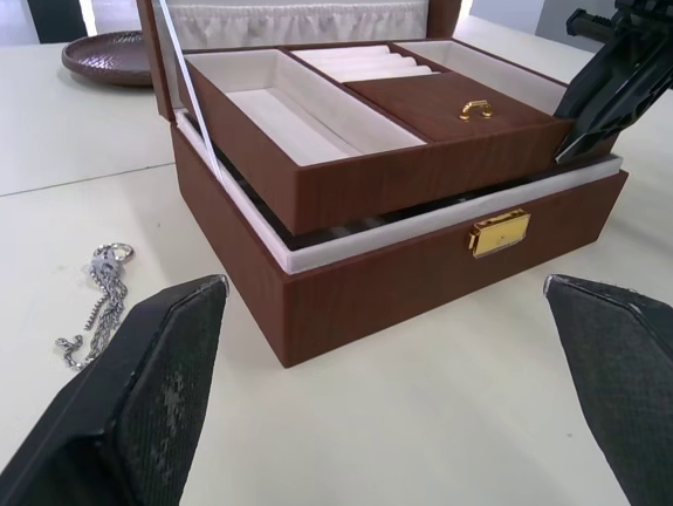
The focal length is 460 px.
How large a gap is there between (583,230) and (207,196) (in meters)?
0.222

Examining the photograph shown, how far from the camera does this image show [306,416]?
0.183m

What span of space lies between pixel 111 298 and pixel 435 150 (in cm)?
17.0

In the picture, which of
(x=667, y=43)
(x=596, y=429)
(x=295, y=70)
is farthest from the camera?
(x=295, y=70)

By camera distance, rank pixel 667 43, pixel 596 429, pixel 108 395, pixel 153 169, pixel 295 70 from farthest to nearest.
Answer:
pixel 153 169 > pixel 295 70 > pixel 667 43 > pixel 596 429 > pixel 108 395

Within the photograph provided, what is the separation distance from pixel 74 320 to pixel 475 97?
24.7 centimetres

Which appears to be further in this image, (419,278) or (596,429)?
(419,278)

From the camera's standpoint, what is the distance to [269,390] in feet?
0.630

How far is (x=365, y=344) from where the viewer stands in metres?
0.215

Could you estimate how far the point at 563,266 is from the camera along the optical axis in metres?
0.271

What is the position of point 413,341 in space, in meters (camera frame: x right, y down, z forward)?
(0.037, 0.042, 0.218)

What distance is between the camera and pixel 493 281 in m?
0.252

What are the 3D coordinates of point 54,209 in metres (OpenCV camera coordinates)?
(-0.179, -0.028, 0.293)

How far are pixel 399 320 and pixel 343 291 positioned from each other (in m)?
0.047

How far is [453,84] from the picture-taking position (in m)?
0.291

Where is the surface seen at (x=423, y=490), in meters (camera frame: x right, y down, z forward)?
(0.030, 0.083, 0.161)

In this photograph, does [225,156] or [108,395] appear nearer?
[108,395]

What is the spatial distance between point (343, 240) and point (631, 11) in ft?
0.621

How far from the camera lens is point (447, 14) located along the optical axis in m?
0.364

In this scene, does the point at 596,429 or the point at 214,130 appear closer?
the point at 596,429

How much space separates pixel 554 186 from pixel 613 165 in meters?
0.054

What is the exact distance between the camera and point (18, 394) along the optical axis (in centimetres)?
18.5

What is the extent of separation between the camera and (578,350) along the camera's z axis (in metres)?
0.085
